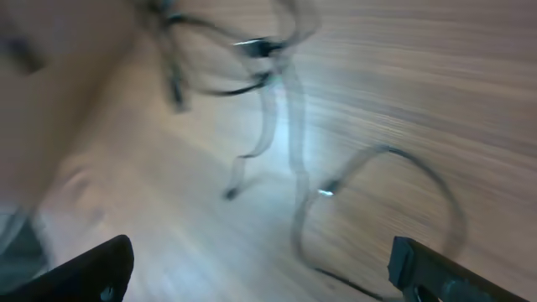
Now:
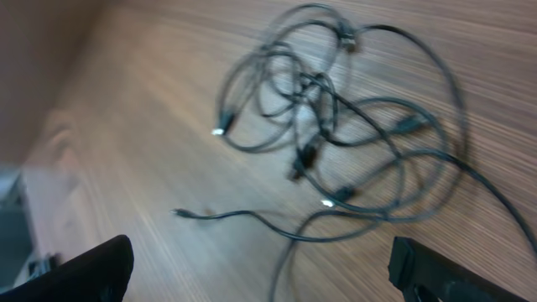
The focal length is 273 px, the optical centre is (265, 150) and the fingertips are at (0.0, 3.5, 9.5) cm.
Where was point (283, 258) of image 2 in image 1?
[295, 233]
